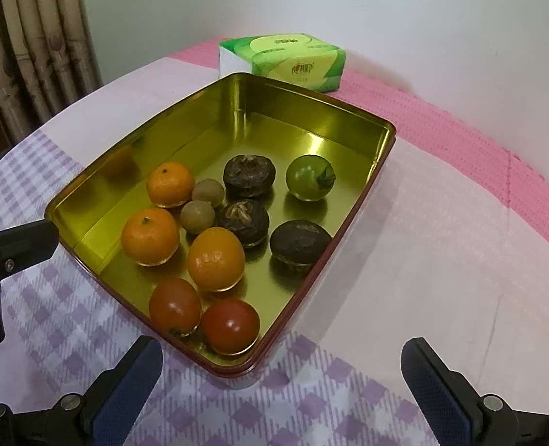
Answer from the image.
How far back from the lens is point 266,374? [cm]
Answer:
The camera is 16 cm from point 266,374.
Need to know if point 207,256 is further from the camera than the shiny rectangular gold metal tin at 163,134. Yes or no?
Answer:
No.
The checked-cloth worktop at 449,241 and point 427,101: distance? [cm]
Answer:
It comes to 27 cm.
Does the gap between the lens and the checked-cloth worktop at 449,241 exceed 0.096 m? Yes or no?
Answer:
Yes.
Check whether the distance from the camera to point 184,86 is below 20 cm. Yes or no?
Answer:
No.
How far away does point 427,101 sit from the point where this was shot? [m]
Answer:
Depth: 0.39 m.
